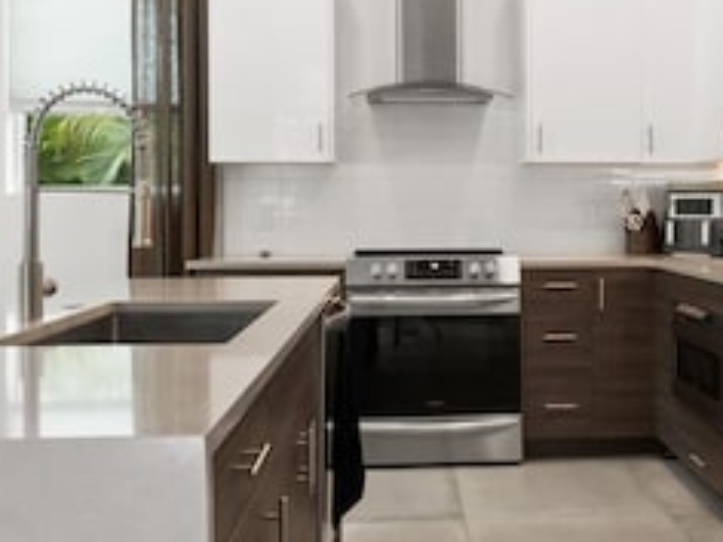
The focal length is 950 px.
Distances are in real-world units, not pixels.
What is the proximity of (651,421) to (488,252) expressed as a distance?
1.06 meters

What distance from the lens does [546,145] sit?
4.49 meters

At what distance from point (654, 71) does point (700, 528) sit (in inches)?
85.4

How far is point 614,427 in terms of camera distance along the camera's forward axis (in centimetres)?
424

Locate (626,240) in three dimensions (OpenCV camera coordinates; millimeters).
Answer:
(1381, -163, 4793)

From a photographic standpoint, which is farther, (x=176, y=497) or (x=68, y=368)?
(x=68, y=368)

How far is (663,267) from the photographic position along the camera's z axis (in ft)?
13.2

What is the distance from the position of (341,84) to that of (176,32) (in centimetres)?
84

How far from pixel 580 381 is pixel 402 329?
2.76 feet

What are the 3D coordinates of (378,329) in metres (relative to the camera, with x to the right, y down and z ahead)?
(0.09, 0.24, 4.21)

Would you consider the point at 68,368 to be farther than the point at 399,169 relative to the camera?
No

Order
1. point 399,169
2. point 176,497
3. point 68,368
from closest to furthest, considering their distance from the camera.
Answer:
point 176,497 → point 68,368 → point 399,169

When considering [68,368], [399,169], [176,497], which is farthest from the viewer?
[399,169]

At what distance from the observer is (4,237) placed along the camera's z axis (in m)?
4.90

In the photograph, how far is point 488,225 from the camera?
191 inches

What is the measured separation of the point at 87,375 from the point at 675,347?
3054mm

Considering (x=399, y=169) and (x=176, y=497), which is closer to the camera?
(x=176, y=497)

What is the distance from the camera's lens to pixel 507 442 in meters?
4.22

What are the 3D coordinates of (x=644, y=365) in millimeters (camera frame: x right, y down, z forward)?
(1290, 423, 4215)

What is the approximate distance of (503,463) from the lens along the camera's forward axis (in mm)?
4225

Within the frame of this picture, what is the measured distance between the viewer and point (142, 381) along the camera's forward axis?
127cm

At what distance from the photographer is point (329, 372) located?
2963mm

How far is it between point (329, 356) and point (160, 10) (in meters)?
2.43
